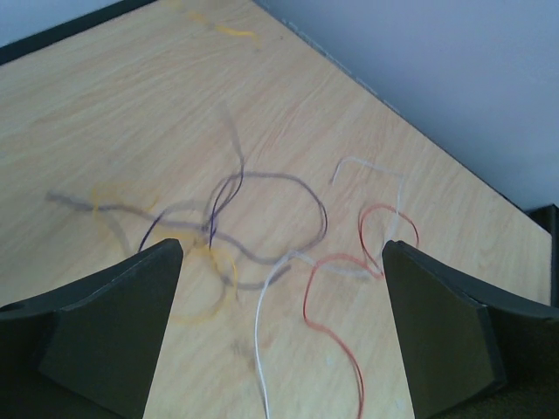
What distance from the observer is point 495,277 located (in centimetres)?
47.0

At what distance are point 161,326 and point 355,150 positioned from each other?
405 millimetres

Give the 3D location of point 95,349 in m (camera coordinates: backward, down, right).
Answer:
(-0.083, 0.034, -0.045)

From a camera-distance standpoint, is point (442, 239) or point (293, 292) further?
point (442, 239)

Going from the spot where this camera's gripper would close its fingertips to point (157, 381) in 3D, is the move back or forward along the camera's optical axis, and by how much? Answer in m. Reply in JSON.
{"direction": "forward", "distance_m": 0.116}

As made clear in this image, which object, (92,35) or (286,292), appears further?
(92,35)

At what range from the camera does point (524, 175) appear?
0.60 m

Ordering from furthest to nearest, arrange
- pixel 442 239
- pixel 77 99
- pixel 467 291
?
pixel 442 239 → pixel 77 99 → pixel 467 291

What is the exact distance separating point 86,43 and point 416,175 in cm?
46.1

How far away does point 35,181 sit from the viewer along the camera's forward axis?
0.981 feet

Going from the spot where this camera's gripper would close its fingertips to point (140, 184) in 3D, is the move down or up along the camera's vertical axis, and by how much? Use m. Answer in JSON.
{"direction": "up", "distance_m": 0.043}

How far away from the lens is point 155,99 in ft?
1.27

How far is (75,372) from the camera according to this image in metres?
0.07

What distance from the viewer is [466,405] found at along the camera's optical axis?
0.272ft

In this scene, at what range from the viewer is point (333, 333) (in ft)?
1.12

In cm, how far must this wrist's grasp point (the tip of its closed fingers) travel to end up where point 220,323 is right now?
18.2

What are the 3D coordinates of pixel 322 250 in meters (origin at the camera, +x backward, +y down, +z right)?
(-0.382, 0.044, 0.048)

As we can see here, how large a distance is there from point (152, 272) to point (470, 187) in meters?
0.55

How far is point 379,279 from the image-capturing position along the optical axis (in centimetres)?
39.2

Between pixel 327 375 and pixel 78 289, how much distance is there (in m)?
0.28

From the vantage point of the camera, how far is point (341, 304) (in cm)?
35.9

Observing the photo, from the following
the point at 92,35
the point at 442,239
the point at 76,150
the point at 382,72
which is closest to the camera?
the point at 76,150

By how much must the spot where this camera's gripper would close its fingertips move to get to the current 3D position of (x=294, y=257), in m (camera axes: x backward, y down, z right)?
(-0.214, 0.033, 0.022)

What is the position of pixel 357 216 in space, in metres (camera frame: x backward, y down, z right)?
(-0.425, 0.007, 0.097)

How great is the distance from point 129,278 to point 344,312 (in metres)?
0.29

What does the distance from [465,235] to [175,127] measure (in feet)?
1.37

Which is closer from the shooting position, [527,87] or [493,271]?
[493,271]
